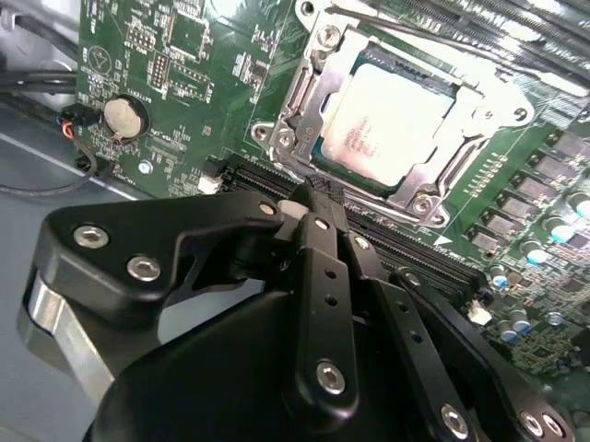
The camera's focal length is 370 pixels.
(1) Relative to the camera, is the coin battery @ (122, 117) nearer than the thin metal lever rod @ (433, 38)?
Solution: No
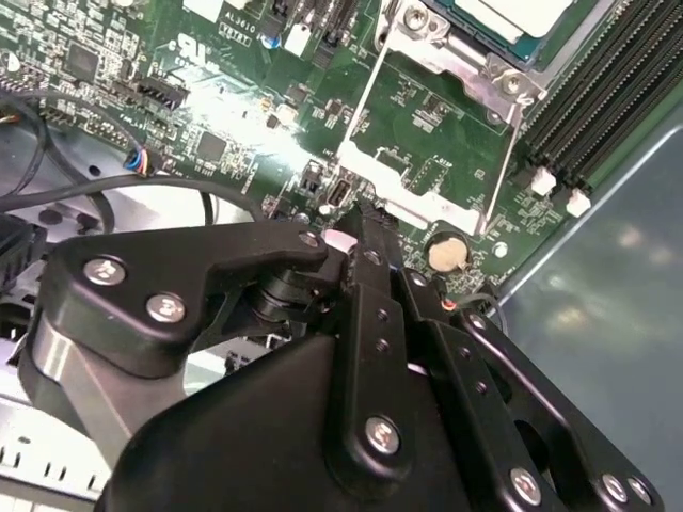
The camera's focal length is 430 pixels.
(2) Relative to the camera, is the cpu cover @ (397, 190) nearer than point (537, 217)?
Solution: Yes
